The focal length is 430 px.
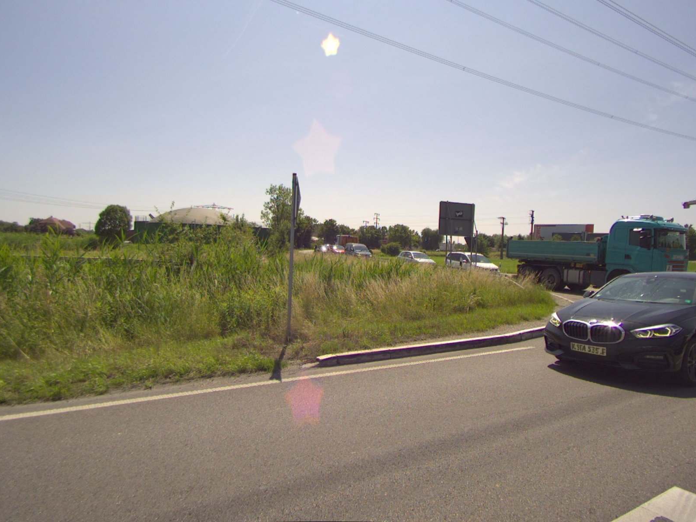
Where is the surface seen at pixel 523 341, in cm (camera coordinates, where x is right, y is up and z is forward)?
(340, -150, 846)

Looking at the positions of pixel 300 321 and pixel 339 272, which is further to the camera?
pixel 339 272

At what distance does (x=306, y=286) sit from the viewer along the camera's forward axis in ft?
31.0

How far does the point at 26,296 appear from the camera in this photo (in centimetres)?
678

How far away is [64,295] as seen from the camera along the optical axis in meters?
7.18

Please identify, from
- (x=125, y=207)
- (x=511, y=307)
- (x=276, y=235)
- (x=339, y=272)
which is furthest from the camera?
(x=125, y=207)

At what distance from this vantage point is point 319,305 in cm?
936

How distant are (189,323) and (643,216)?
19.1m

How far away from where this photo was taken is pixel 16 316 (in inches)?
268

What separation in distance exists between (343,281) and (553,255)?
15044mm

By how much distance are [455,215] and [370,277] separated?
10.3 meters

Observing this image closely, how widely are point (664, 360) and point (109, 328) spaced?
9097 mm

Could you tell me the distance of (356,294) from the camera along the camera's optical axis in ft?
37.1

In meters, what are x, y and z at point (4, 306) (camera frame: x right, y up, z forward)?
(-5.51, -0.69, 6.62)

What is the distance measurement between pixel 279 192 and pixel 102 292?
6017 centimetres

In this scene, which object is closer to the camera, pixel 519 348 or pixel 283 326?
pixel 283 326

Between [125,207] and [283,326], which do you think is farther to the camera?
[125,207]

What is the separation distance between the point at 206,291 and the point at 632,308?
8.07 m

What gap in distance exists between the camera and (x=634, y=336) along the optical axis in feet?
22.1

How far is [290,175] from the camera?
6.93 meters

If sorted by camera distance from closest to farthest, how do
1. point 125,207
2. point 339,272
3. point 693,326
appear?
point 693,326
point 339,272
point 125,207

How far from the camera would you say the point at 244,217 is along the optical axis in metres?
48.5

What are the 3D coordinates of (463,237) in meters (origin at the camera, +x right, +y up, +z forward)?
(5.83, 1.16, 22.13)
